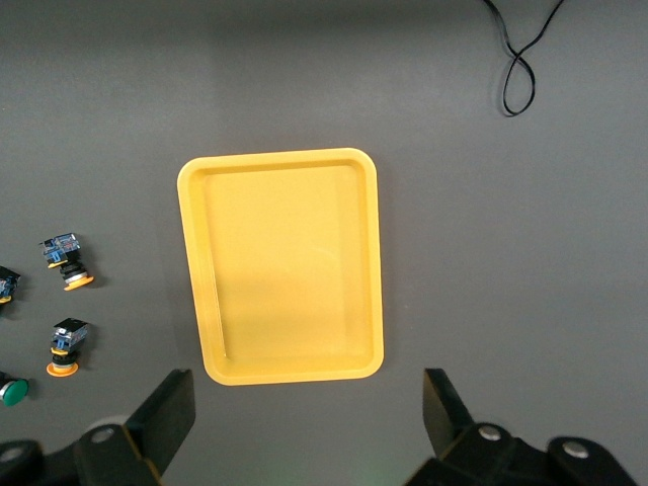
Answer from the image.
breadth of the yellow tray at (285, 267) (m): 0.266
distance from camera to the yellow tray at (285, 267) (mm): 573
